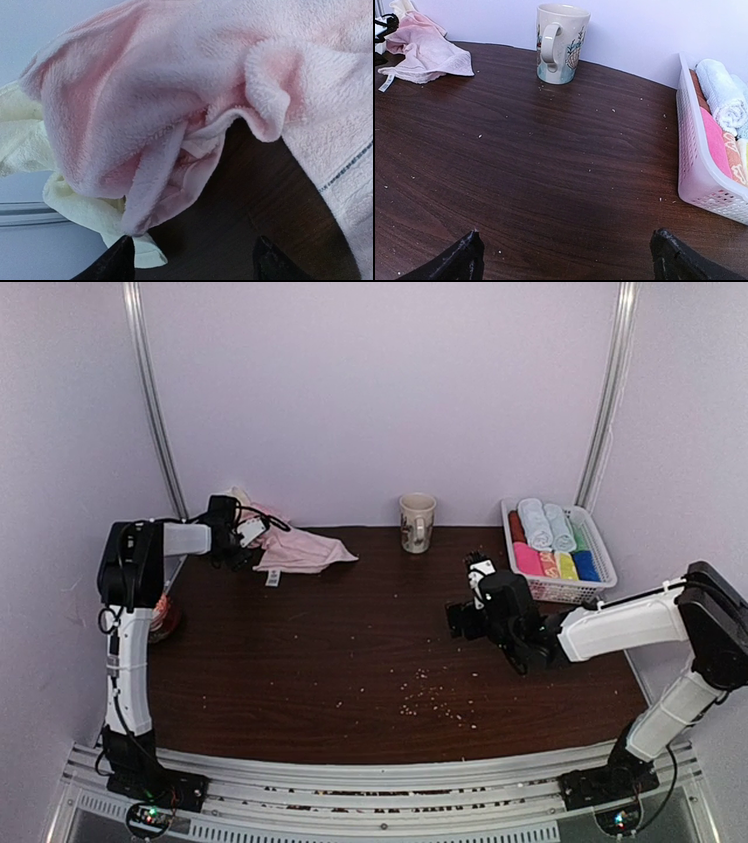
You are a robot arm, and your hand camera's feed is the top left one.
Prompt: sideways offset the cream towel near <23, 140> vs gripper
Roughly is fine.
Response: left 128 mm

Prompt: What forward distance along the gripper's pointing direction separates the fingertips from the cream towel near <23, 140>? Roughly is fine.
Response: approx. 38 mm

